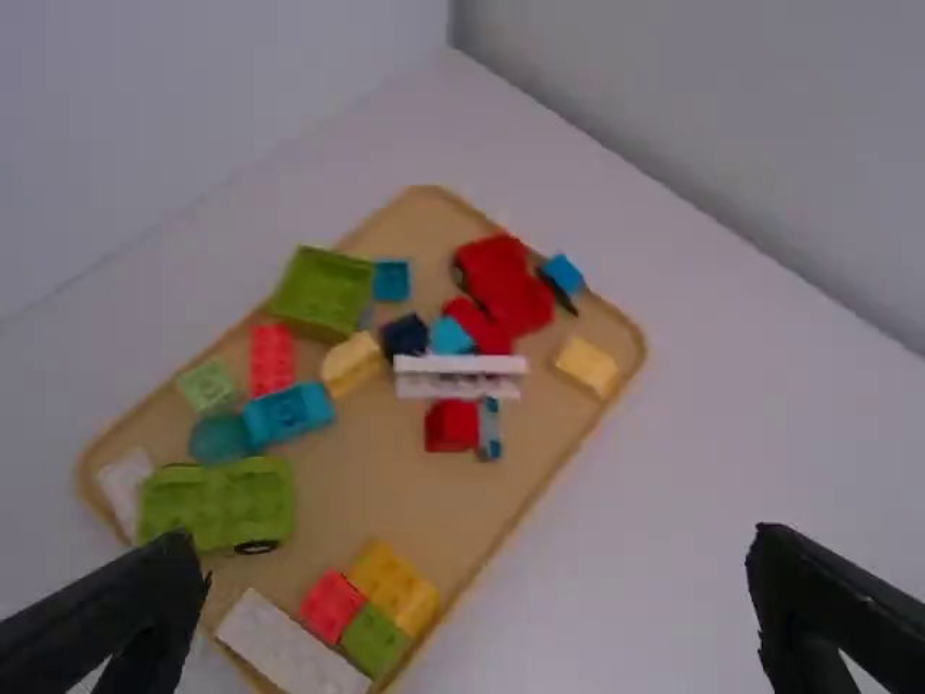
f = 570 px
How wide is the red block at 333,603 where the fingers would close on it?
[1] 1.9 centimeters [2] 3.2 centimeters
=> [2] 3.2 centimeters
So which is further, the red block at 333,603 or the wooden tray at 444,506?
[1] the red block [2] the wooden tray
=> [2] the wooden tray
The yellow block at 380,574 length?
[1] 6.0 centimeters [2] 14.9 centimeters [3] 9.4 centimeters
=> [1] 6.0 centimeters
